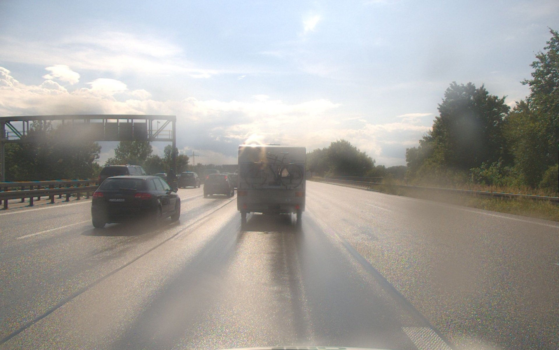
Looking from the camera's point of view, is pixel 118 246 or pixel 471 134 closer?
pixel 118 246

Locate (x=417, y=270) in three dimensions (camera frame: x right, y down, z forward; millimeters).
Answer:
(2138, 1501, 7521)

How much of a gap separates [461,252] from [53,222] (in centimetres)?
1167

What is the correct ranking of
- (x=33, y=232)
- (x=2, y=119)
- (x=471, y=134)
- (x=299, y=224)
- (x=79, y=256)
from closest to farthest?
(x=79, y=256)
(x=33, y=232)
(x=299, y=224)
(x=471, y=134)
(x=2, y=119)

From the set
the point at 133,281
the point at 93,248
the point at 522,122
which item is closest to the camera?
the point at 133,281

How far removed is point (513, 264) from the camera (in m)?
8.03

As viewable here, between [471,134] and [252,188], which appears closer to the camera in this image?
[252,188]

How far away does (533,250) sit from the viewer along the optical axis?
957cm

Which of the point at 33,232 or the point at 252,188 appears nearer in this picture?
the point at 33,232

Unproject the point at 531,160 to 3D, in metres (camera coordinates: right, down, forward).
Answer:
(13.22, -0.58, 25.11)

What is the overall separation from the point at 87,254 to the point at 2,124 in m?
55.7

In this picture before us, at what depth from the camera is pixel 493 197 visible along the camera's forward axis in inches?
900

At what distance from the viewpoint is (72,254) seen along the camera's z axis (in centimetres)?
875

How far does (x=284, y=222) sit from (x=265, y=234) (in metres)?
2.63

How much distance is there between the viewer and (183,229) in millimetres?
12800

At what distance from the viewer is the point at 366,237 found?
37.6ft

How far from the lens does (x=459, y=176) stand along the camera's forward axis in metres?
34.2

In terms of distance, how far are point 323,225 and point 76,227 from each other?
6.91 m

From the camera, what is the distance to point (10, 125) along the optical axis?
184 feet

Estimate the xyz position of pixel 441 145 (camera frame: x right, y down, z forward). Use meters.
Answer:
(13.60, -2.24, 40.68)

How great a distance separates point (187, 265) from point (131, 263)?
38.9 inches

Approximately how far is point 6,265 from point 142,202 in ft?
14.6

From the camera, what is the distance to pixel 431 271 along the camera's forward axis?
7.48 metres
